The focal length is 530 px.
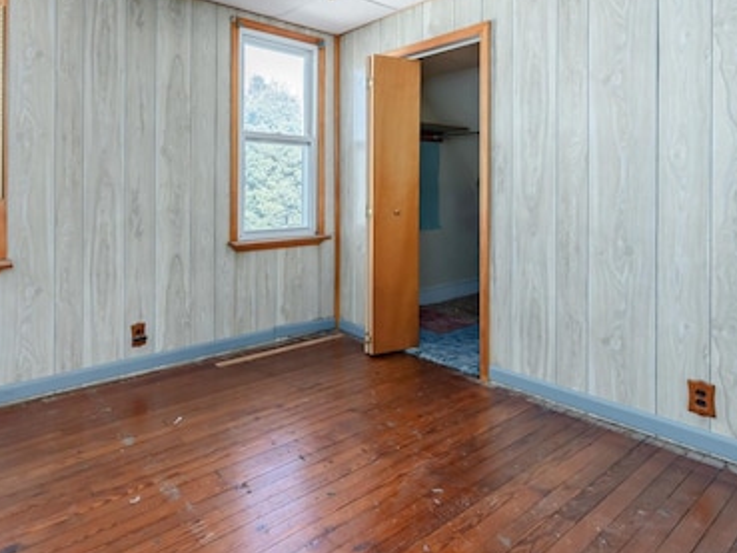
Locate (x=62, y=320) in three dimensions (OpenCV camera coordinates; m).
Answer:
(-1.86, 0.26, 3.05)

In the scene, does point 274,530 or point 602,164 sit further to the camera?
point 602,164

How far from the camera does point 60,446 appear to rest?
7.93ft

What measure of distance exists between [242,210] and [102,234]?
3.60 feet

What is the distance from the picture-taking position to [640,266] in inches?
111

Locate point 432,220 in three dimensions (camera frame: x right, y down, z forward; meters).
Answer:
(0.68, -0.64, 5.93)

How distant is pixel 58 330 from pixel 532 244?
2.89 m

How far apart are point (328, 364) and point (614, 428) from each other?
177 centimetres

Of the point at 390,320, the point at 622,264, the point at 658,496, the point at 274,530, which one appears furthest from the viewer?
the point at 390,320

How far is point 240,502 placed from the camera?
2053 mm

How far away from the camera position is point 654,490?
2304 millimetres

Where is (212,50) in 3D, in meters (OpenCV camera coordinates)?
(-1.12, -1.62, 3.60)

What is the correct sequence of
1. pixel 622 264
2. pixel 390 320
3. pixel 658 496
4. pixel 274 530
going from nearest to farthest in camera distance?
pixel 274 530
pixel 658 496
pixel 622 264
pixel 390 320

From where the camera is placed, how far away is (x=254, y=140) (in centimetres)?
399

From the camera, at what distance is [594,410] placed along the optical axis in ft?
9.88

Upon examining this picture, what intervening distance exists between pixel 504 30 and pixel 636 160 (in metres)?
1.15

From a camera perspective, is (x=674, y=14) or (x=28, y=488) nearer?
(x=28, y=488)

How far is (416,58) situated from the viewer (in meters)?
3.96

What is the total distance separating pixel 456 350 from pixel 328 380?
3.83 ft

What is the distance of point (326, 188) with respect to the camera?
4.46 meters

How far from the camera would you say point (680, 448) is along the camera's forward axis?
2.68 meters

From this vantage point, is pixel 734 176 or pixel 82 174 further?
pixel 82 174

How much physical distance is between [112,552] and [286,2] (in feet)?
11.4
